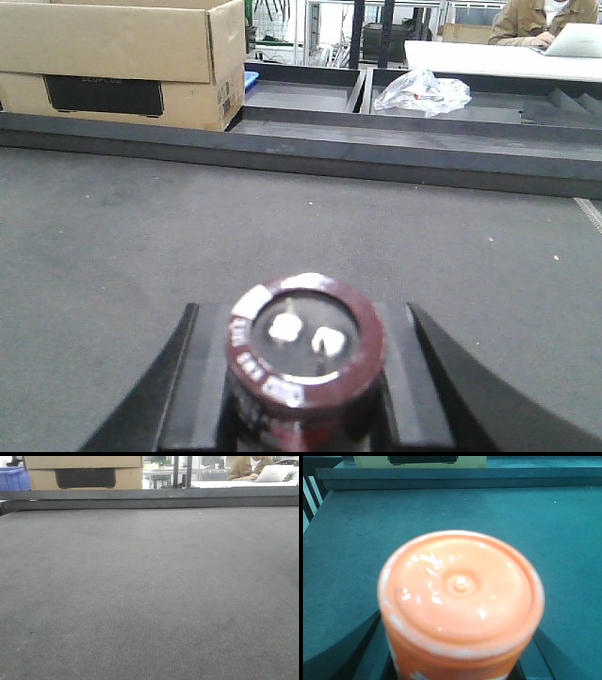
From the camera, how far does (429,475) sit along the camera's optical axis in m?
0.830

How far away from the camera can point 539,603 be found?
76 mm

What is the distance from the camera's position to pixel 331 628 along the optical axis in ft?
1.430

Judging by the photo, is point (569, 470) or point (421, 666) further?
point (569, 470)

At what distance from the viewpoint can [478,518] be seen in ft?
2.424

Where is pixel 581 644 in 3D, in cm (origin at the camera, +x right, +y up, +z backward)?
(24.2, -15.5, -42.2)

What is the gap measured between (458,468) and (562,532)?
410mm

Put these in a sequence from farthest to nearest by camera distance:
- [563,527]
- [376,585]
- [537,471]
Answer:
[537,471] > [563,527] > [376,585]

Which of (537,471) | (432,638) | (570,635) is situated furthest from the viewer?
(537,471)

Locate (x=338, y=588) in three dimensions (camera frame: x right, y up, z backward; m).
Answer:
(-0.237, -0.065, -0.510)

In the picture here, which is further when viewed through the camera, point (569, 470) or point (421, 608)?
point (569, 470)

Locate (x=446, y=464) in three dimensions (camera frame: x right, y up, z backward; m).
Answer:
(-0.003, 0.337, -0.841)

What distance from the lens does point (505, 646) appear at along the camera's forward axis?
0.217 ft

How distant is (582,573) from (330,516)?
0.725 metres

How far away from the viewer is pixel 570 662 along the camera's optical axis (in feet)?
0.260

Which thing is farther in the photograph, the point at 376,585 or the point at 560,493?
the point at 560,493

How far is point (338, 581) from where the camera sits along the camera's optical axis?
0.525 metres

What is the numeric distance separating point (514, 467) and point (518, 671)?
0.880 meters

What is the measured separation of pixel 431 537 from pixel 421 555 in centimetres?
1.0

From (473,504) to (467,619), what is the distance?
76.3 cm

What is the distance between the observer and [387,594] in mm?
76

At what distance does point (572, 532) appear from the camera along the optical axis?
69.3cm

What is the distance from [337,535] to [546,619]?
569mm
